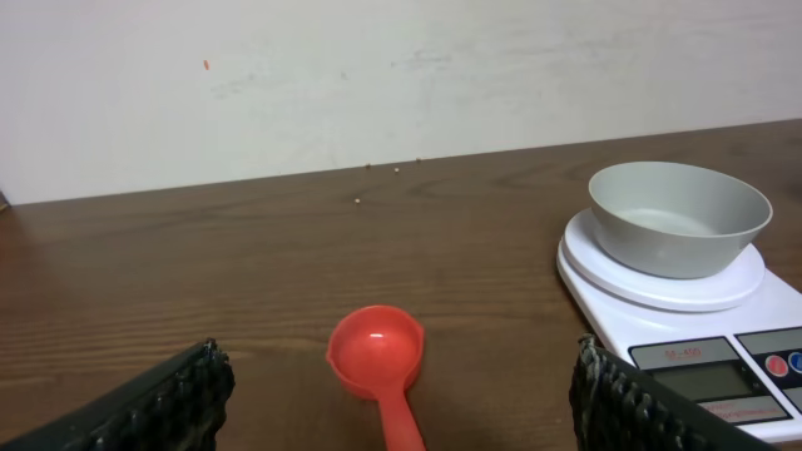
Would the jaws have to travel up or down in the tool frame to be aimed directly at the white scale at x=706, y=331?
Move down.

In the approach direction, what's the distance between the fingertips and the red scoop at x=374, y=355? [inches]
That'd be 6.1 inches.

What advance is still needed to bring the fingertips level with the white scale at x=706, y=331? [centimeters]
14.1 centimeters.

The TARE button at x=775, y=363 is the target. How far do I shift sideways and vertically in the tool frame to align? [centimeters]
It's 22.9 centimeters right and 11.4 centimeters down.

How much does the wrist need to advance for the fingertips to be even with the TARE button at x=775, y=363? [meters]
0.116 meters from the fingertips.

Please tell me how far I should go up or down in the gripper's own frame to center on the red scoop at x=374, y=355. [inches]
It's 5.7 inches down in the gripper's frame.

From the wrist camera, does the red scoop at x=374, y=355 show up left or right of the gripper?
Left, that's it.

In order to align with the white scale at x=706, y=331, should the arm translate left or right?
right

